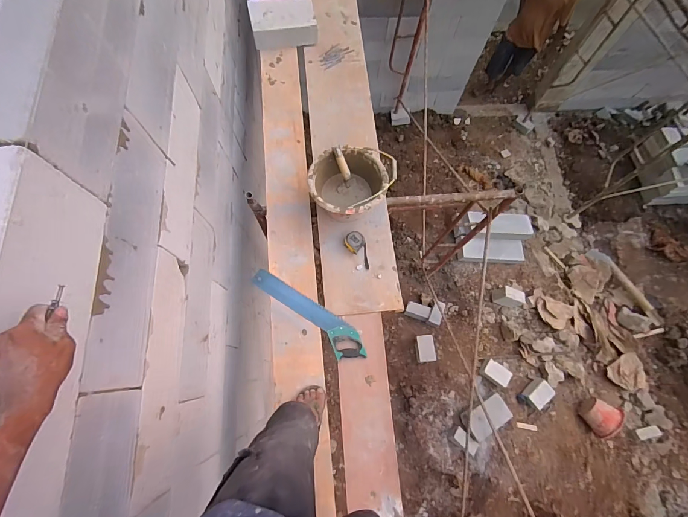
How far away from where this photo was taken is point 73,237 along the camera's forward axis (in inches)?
22.41

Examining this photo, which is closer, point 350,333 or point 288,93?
point 350,333

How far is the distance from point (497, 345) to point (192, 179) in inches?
89.17

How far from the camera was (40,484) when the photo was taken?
1.592 feet

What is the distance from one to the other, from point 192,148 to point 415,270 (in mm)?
2016

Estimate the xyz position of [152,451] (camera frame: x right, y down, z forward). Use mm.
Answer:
(-425, 428, 756)

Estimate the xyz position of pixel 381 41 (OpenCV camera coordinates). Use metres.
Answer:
(0.265, -1.548, 2.435)

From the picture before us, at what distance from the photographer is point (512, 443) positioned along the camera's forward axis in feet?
7.389

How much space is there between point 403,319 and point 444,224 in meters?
0.868

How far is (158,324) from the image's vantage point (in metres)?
0.822

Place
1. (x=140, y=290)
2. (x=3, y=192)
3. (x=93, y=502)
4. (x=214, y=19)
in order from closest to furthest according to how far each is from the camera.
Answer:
(x=3, y=192)
(x=93, y=502)
(x=140, y=290)
(x=214, y=19)

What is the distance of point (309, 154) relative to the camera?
55.95 inches

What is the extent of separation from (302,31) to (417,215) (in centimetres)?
173.3

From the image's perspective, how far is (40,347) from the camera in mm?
372

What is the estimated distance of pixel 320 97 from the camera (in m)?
1.494

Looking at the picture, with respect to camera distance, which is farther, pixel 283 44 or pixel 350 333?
pixel 283 44

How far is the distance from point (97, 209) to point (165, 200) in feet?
0.880

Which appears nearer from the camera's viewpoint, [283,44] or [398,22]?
[283,44]

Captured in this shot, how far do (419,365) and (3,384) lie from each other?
2.362 metres

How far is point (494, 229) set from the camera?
2.720m

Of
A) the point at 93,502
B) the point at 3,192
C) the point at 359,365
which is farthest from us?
the point at 359,365

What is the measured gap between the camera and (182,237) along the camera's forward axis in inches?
38.58

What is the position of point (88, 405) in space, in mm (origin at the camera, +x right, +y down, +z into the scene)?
(-436, 251, 582)
